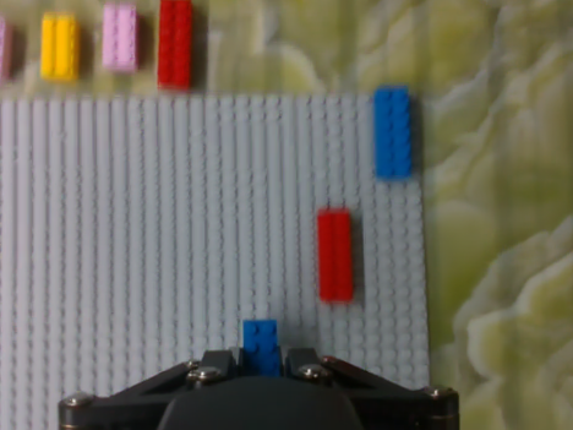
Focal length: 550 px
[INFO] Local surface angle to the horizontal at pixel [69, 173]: 0 deg
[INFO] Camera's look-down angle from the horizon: 85 deg
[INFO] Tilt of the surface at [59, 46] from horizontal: 5 deg
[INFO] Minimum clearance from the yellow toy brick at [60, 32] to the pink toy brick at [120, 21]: 1.2 centimetres
